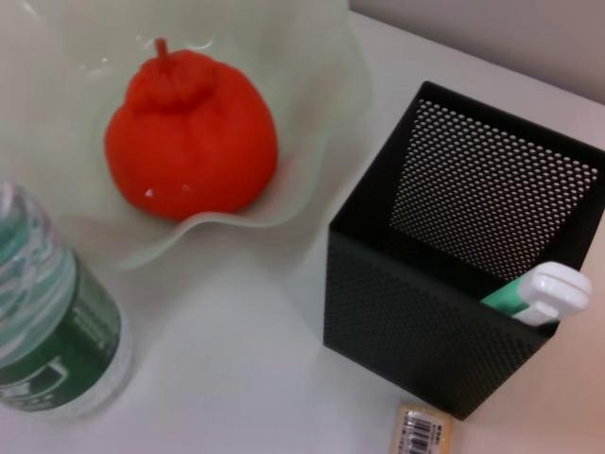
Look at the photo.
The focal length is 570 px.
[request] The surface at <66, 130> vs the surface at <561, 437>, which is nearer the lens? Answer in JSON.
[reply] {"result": "surface at <561, 437>"}
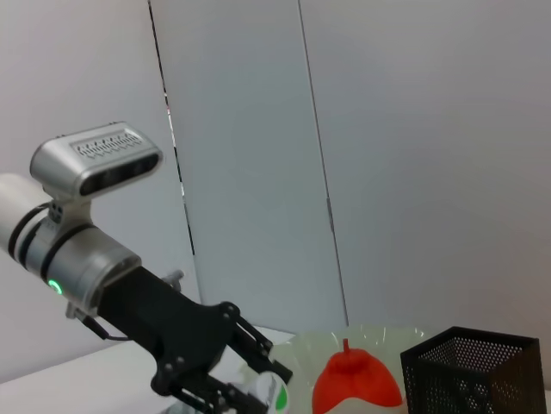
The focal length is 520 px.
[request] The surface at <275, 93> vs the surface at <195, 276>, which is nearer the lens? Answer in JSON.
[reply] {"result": "surface at <275, 93>"}
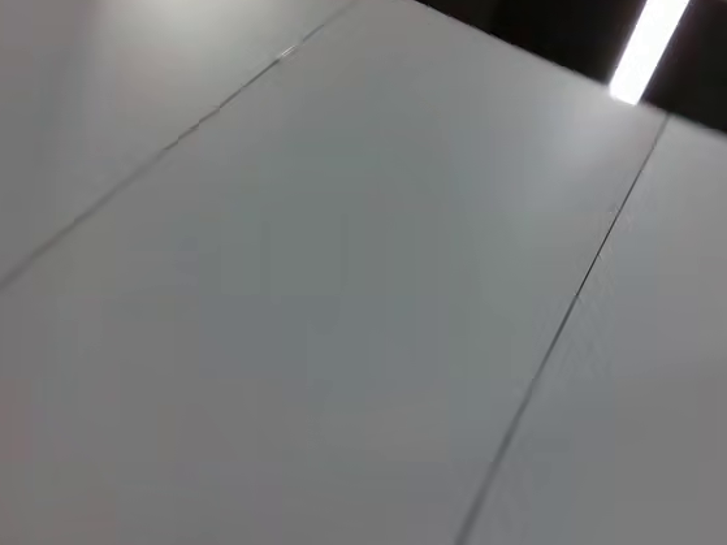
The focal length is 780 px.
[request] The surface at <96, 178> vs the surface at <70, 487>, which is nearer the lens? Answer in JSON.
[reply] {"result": "surface at <70, 487>"}
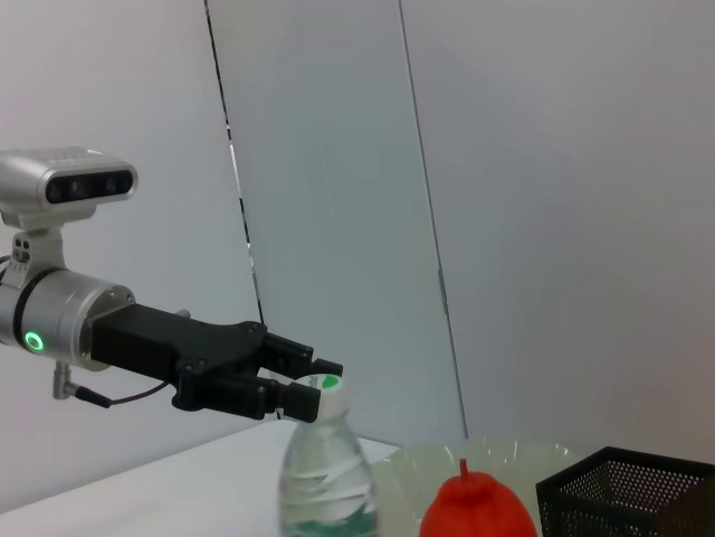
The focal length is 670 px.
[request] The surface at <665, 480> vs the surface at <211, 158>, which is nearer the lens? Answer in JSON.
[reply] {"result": "surface at <665, 480>"}
